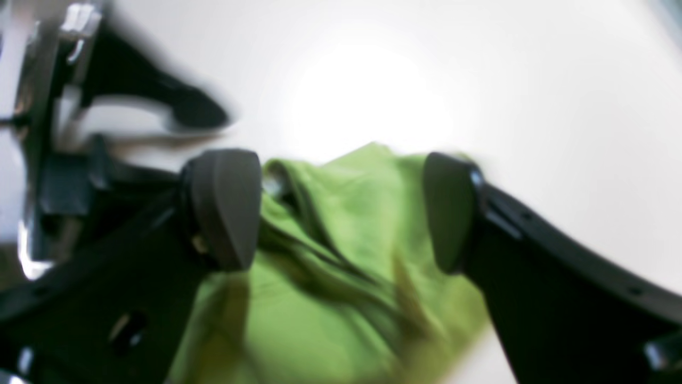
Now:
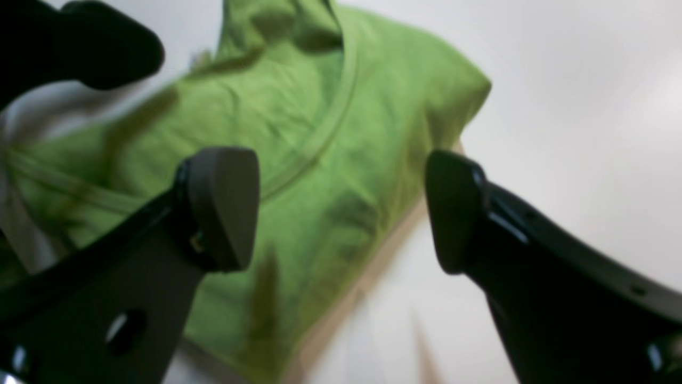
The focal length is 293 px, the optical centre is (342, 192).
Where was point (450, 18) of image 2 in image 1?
[511, 177]
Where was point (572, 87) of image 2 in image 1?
hidden
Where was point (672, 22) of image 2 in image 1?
out of view
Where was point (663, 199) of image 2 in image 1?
out of view
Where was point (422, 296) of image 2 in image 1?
out of view
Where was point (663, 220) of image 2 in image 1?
out of view
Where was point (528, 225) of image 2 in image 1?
on the gripper
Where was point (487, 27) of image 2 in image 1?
[545, 195]
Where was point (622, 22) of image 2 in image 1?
[673, 219]
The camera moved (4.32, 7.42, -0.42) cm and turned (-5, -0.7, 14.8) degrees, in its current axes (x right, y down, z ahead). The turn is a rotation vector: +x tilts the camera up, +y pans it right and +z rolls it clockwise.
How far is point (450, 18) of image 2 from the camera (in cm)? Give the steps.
In image 1: (511, 177)
Lens distortion: small
Without the rotation = (511, 177) rotated by (5, 0.7, -14.8) degrees = (505, 107)
Parallax in y = 107 − 18 = 89 px
Pixels from centre = 107 − 192 = -85 px
Depth = (focal length × move down − pixels from centre × move ahead) ÷ parallax = (293 × 7.42 − (-85) × (-0.42)) ÷ 89 = (2174.06 − 35.7) ÷ 89 = 2138.36 ÷ 89 = 24.0 cm
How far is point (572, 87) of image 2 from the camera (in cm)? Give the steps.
In image 1: hidden, so can't triangulate
Depth ≈ 22.8 cm
